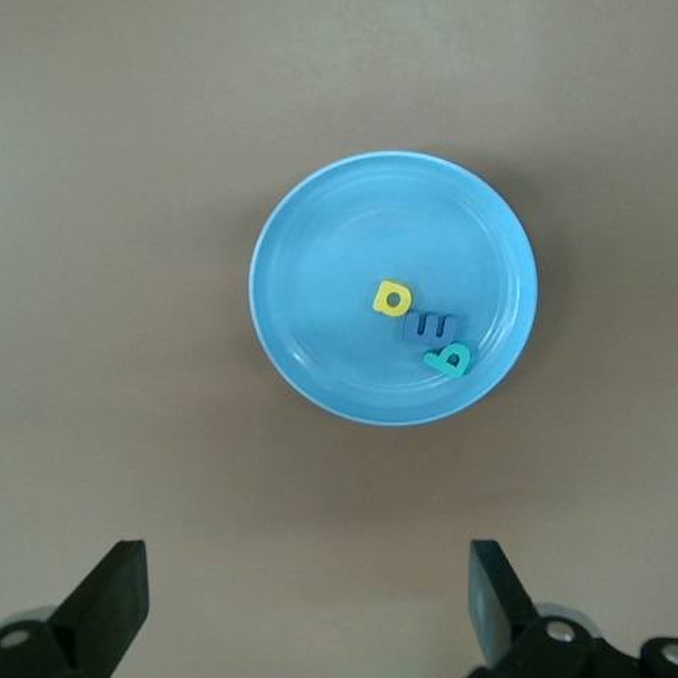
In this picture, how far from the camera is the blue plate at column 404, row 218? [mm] about 373 millimetres
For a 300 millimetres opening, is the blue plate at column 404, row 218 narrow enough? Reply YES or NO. YES
